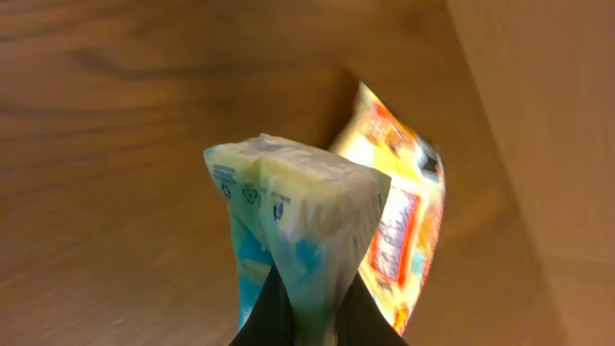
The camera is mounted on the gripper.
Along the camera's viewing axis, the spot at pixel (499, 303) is 34.3 cm out.
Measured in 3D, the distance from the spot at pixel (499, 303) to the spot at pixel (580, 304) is 10.8 cm.
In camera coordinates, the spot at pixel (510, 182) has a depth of 37.1 cm.
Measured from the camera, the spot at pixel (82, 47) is 22.7 cm away.
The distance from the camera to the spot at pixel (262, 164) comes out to 8.0 cm.
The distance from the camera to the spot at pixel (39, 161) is 21.0 cm.
